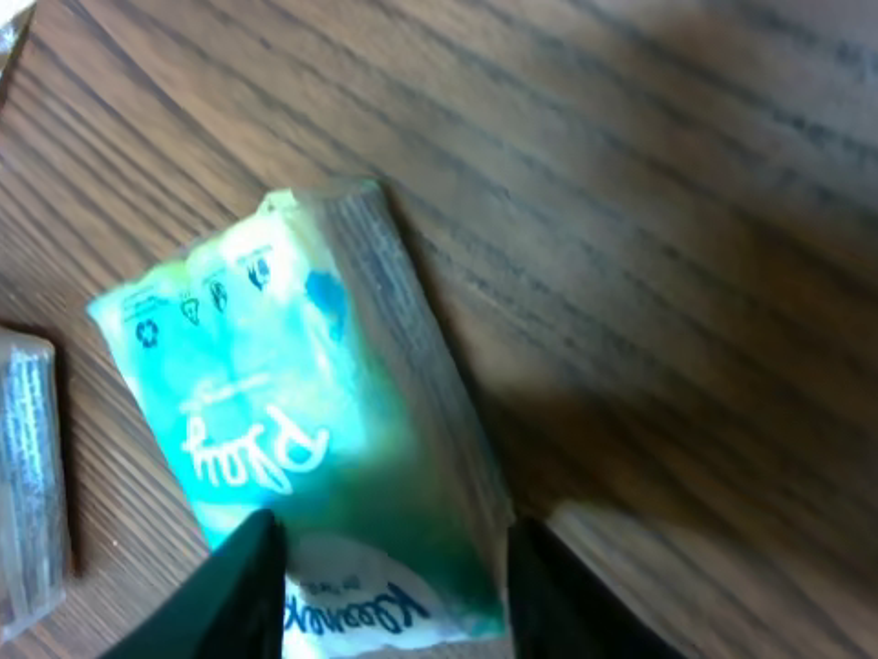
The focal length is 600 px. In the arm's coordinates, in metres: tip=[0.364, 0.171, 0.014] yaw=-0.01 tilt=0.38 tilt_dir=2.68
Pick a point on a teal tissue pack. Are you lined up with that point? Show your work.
Teal tissue pack: pixel (289, 403)
Spot straight below the gripper: (410, 545)
Offset right in the image ~ -0.015 m
Offset up in the image ~ 0.026 m
Image right, in the arm's axes = (cos(yaw), sin(yaw)) = (cos(-0.01), sin(-0.01)) = (1.000, -0.010)
Image up, in the arm's axes = (-sin(yaw), cos(yaw)) = (0.010, 1.000)
Move = offset right * image right + offset up * image up = -0.015 * (1.000, -0.010) + 0.026 * (0.010, 1.000) = (-0.015, 0.026) m
Goal = tip + move = (0.364, 0.171) + (-0.015, 0.026) = (0.349, 0.197) m
Distance to move = sqrt((-0.015)**2 + 0.026**2) = 0.030 m
Lined up (within 0.02 m)? 0.030 >= 0.02, so no
